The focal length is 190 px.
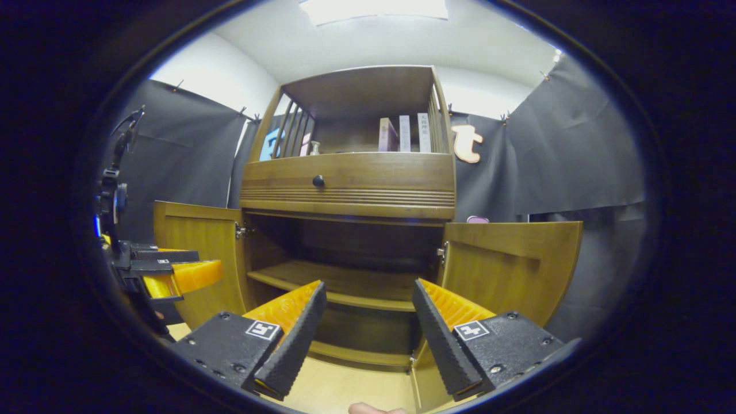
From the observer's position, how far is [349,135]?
0.75 meters

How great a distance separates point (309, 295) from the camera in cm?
11.4

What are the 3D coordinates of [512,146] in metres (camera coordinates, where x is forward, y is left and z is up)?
(0.847, -0.913, 0.467)

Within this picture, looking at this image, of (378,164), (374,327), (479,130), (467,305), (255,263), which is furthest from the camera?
(479,130)

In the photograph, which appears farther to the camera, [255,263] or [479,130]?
[479,130]

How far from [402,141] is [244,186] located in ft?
1.78

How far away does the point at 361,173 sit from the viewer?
369mm

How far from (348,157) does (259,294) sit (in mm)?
577

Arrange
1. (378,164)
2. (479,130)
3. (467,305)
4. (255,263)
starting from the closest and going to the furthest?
1. (467,305)
2. (378,164)
3. (255,263)
4. (479,130)

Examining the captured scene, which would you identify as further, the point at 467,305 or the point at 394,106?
the point at 394,106

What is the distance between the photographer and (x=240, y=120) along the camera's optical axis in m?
0.96

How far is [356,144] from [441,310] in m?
0.76

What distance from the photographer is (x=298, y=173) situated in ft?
1.32

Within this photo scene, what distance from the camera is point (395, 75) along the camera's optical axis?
468 mm

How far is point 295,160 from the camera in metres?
0.41

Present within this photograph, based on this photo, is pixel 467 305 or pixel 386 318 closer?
pixel 467 305

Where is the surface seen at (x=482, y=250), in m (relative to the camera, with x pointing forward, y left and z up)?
(0.193, -0.140, -0.055)

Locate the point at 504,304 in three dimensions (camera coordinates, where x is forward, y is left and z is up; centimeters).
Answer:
(11.9, -13.0, -10.1)

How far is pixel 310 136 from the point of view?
74.5 centimetres

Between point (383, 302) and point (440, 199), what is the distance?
11.24 inches

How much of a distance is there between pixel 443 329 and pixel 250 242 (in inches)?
22.78

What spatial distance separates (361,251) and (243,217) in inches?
17.09

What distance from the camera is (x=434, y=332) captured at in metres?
0.08
